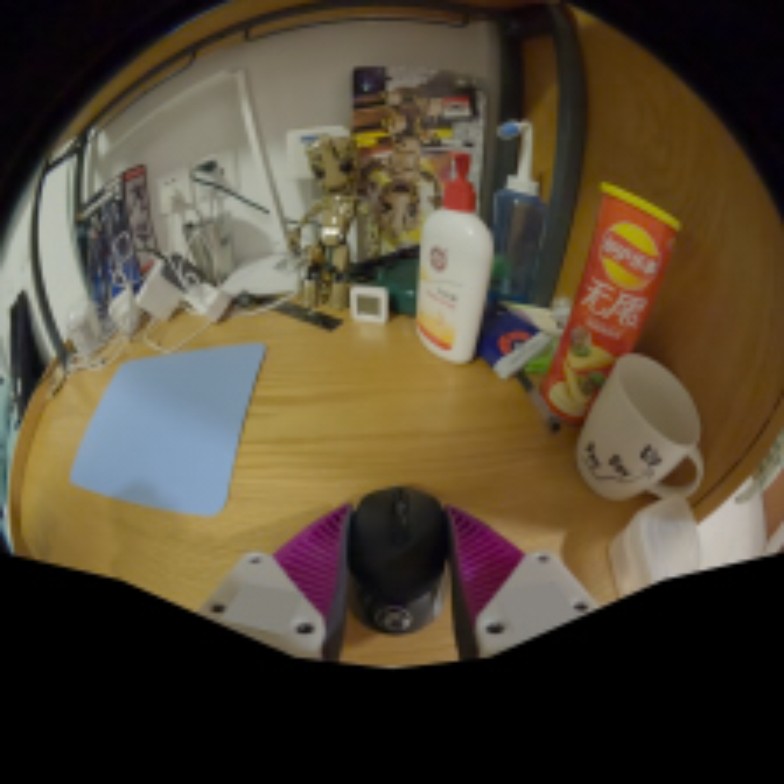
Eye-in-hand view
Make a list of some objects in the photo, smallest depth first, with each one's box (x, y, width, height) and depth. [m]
1. white mug: [578, 354, 126, 146], 0.141 m
2. red chip canister: [542, 182, 137, 242], 0.155 m
3. white pump bottle: [416, 154, 78, 210], 0.227 m
4. blue mouse pad: [70, 343, 196, 171], 0.240 m
5. blue pump bottle: [490, 119, 56, 185], 0.292 m
6. gold robot figurine: [287, 136, 81, 176], 0.294 m
7. small white digital clock: [350, 287, 38, 35], 0.346 m
8. white power adapter: [186, 284, 45, 38], 0.352 m
9. white power adapter: [136, 259, 46, 63], 0.359 m

